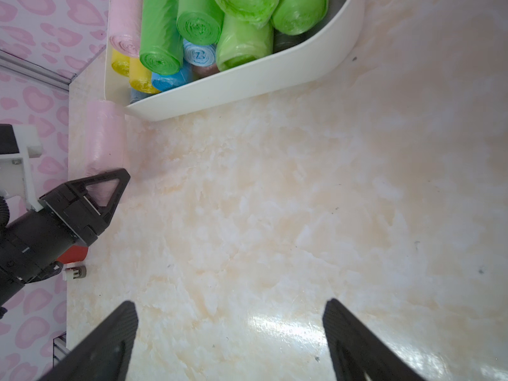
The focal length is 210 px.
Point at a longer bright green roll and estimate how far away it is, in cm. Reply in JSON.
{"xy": [297, 15], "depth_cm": 17.7}
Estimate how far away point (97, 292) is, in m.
0.50
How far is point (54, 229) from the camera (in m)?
0.24
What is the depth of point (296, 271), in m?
0.24
